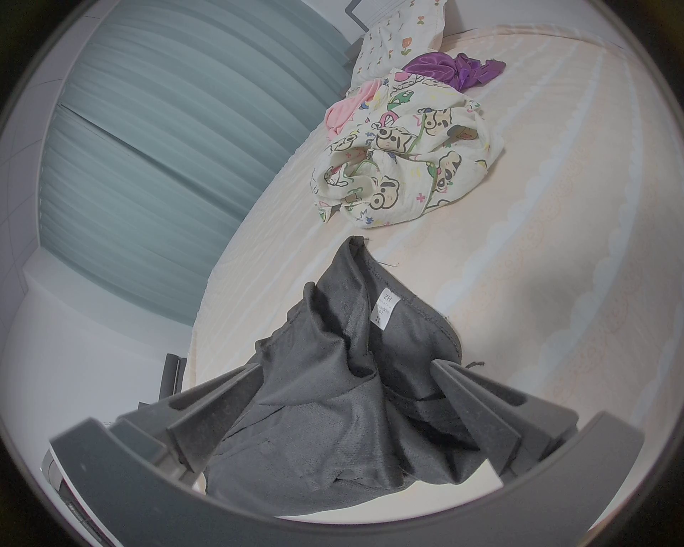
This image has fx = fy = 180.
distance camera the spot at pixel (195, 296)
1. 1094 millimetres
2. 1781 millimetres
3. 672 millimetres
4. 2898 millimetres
2
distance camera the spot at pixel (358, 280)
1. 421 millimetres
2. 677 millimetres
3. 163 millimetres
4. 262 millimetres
3
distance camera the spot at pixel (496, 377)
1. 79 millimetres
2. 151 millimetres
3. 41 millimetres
1
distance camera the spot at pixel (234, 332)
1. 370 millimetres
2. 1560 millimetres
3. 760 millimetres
1
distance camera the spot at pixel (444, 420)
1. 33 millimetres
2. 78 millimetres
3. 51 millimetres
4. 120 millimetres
2
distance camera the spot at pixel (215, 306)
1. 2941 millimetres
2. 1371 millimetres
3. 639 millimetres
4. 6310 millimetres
3
